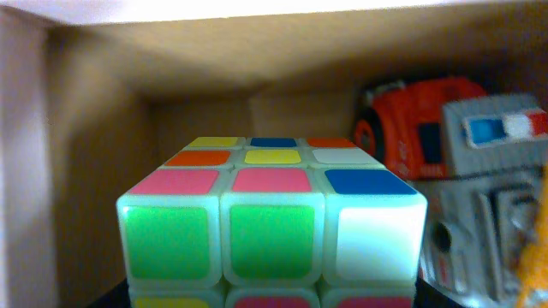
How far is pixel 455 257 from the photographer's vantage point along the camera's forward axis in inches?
3.87

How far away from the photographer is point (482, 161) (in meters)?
0.095

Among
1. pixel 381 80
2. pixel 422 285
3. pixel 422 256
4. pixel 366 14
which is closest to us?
pixel 422 285

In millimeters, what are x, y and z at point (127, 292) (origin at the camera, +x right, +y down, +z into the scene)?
(-32, 30, 59)

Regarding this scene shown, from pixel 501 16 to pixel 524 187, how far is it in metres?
0.058

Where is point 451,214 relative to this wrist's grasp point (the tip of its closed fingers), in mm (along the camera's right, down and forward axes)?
(65, -12, 5)

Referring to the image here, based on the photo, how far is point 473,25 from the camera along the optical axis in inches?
3.69

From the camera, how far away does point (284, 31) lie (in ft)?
0.289

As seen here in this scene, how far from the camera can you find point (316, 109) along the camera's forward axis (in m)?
0.164

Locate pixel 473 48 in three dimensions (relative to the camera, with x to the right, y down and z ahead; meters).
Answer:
(0.080, -0.043, 0.111)

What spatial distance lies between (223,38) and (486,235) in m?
0.110

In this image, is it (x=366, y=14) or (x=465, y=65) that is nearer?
(x=366, y=14)

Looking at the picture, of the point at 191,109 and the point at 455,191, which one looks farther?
the point at 191,109

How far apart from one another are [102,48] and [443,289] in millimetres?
146

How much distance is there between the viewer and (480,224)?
9.5 centimetres

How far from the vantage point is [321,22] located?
0.085 meters

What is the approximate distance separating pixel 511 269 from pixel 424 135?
5.3 centimetres

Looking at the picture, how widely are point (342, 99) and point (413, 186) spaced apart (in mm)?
69

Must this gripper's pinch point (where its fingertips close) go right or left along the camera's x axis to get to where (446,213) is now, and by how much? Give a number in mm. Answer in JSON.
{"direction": "right", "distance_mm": 64}

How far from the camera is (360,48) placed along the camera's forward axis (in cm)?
10.1

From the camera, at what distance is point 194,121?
161 millimetres

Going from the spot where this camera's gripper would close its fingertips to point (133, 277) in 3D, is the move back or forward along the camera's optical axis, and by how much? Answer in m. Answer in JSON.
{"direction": "back", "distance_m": 0.043}

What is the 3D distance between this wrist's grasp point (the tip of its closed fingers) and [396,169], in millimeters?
65

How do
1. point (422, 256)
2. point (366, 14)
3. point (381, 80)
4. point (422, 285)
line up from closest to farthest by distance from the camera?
point (422, 285) → point (366, 14) → point (422, 256) → point (381, 80)

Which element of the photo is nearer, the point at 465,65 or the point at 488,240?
the point at 488,240

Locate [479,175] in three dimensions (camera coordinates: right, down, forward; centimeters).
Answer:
(7.2, 0.7, 9.7)

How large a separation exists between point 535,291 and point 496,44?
0.089 metres
